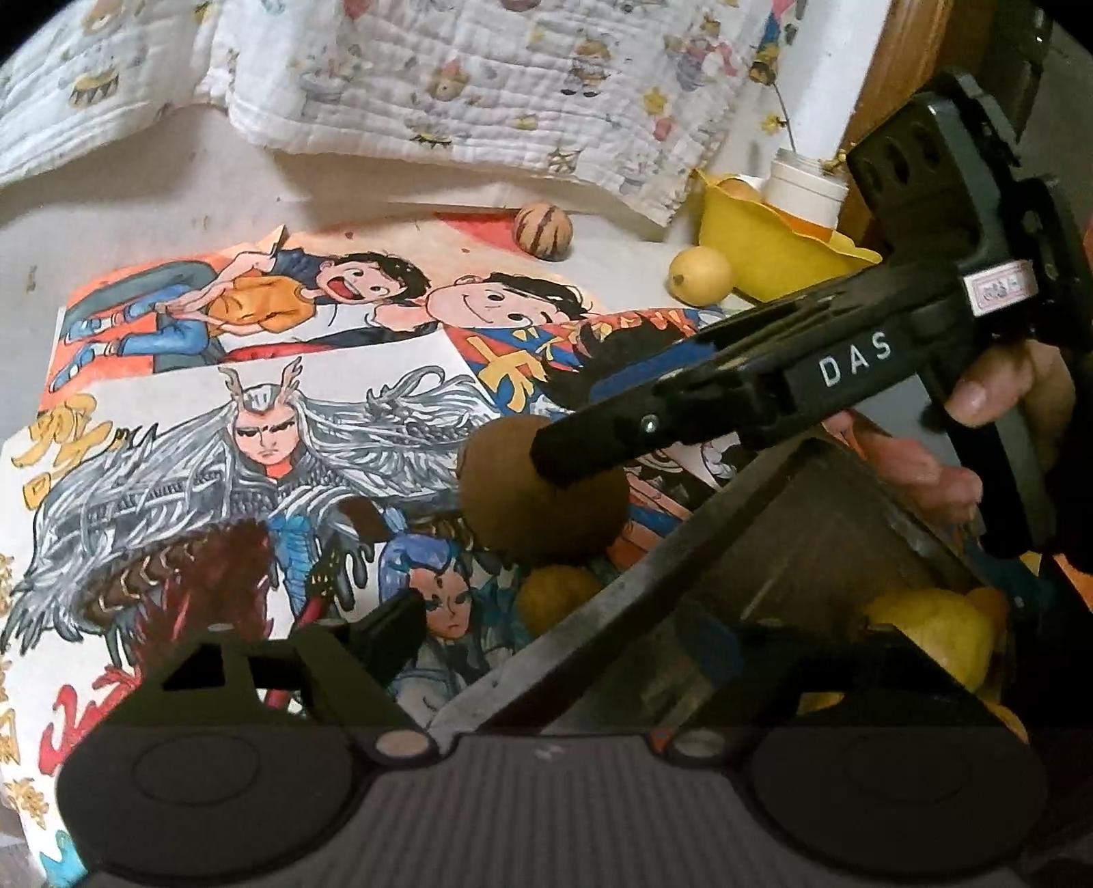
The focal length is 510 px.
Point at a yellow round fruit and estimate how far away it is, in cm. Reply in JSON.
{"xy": [700, 275], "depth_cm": 39.1}
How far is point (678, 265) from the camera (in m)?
0.40
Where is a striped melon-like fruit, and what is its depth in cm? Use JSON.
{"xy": [540, 226], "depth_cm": 38.6}
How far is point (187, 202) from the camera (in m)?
0.25
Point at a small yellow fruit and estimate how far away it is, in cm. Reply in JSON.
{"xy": [555, 590], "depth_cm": 16.2}
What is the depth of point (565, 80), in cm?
31.5
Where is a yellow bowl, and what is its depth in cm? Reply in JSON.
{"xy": [776, 260], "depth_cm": 41.7}
